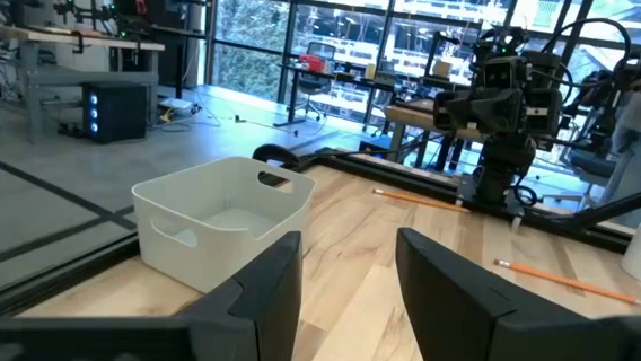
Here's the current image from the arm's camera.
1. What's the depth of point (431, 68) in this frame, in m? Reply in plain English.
Somewhere near 3.56 m.
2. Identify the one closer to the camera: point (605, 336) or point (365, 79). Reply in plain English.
Point (605, 336).
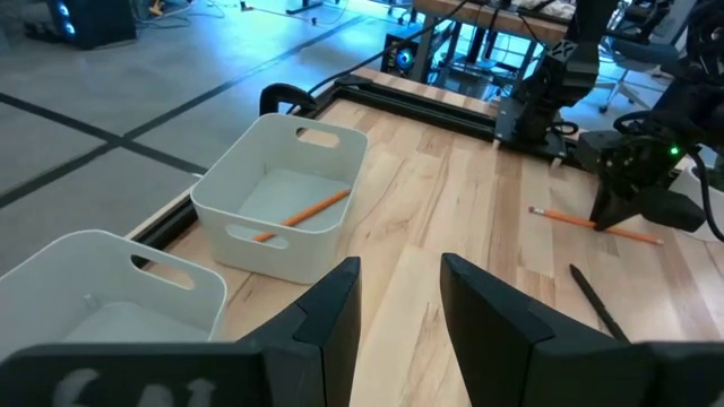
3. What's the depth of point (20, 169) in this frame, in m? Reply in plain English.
Somewhere near 1.62 m.
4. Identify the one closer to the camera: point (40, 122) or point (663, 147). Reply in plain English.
Point (663, 147).
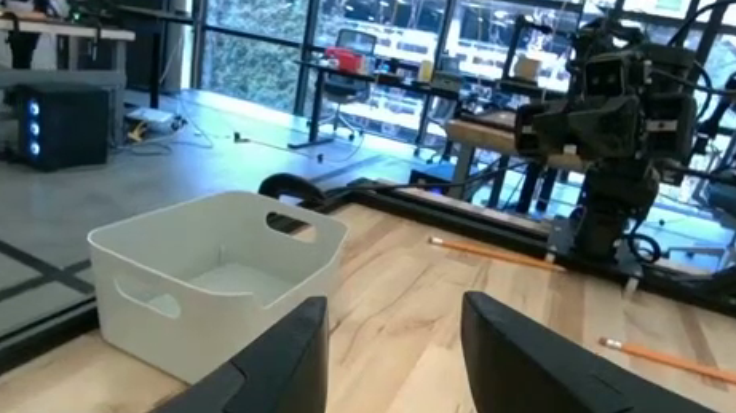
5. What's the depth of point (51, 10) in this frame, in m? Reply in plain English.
Somewhere near 3.24 m.
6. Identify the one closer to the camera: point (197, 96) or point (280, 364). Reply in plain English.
Point (280, 364).
